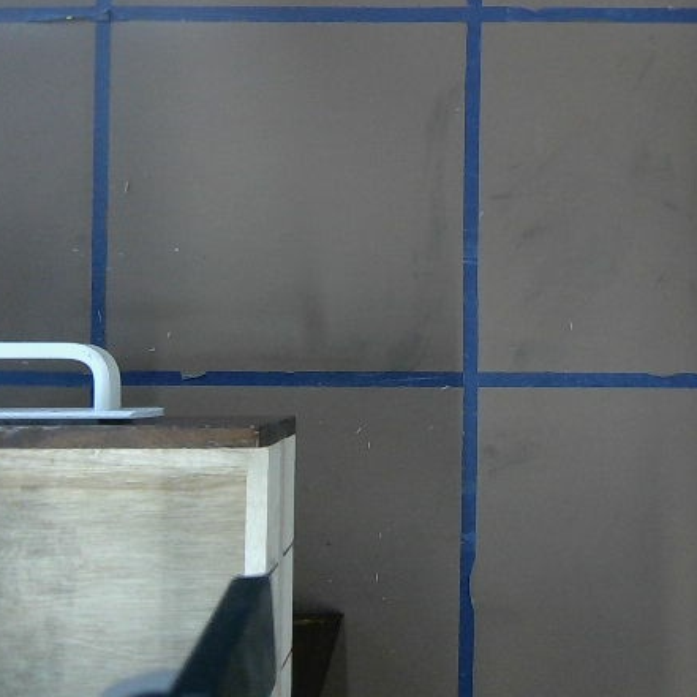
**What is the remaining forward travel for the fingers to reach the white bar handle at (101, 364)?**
Around 166 millimeters.

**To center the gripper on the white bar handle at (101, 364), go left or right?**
Left.

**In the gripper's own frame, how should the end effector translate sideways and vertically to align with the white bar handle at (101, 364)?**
Left: 162 millimeters, up: 21 millimeters.

